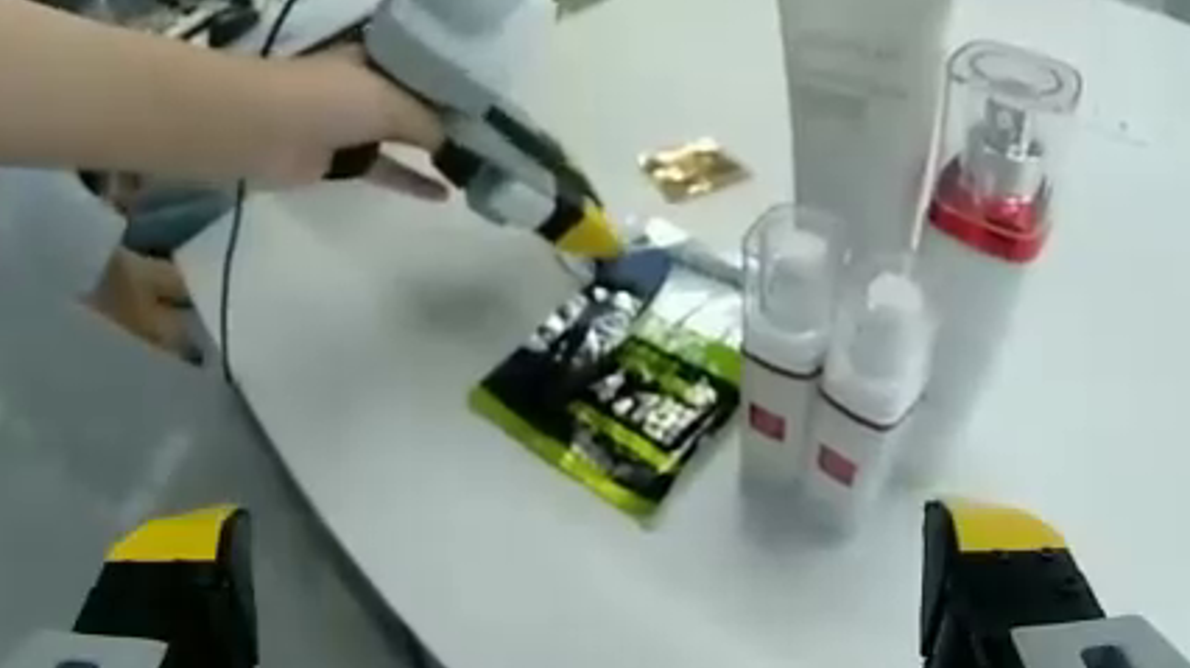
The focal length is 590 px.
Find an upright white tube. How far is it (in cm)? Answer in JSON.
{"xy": [861, 85], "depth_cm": 15.9}
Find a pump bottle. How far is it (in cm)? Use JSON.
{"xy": [993, 211], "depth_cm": 13.5}
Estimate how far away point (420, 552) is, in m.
0.228
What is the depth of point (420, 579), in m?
0.217
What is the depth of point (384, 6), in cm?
23.1
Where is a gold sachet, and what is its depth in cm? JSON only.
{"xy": [685, 171], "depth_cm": 42.0}
